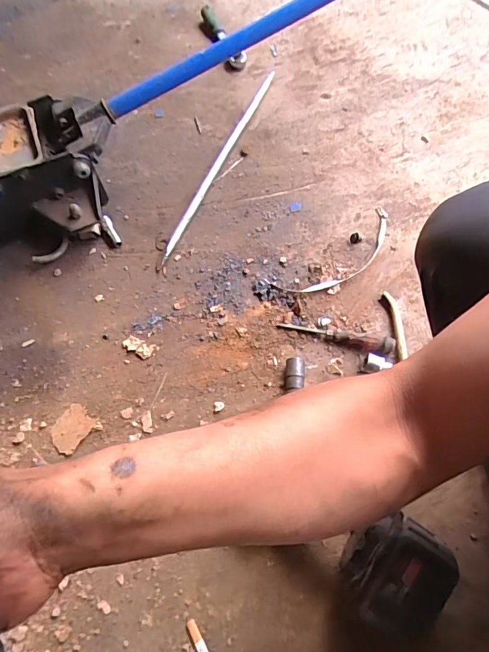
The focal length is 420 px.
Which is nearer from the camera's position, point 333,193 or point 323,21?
point 333,193

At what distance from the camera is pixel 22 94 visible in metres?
1.026

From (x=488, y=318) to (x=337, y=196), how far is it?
61.6 centimetres

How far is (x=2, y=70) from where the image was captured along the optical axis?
105.4cm

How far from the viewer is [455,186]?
32.10 inches

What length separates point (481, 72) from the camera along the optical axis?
3.029ft

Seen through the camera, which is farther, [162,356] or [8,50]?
[8,50]

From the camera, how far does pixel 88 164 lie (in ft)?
2.394

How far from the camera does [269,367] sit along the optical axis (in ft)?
2.245

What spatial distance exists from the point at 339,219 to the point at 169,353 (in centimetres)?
40.5

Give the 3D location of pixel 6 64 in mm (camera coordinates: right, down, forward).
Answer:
(-591, -651, 1058)

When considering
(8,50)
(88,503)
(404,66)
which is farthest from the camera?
(8,50)

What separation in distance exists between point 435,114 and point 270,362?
64.0 centimetres

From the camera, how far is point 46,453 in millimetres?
631

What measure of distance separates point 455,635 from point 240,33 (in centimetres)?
92.2

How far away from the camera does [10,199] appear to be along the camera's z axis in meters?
0.725

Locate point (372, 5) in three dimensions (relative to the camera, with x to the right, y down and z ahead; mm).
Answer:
(307, -767, 1024)

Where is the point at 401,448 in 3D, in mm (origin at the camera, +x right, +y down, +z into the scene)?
(102, 80, 274)

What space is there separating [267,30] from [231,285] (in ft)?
1.413

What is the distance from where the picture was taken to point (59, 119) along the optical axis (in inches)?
30.34

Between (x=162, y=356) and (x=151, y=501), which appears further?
(x=162, y=356)

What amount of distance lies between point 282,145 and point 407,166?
0.256 metres

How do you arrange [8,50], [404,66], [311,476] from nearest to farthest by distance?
[311,476]
[404,66]
[8,50]
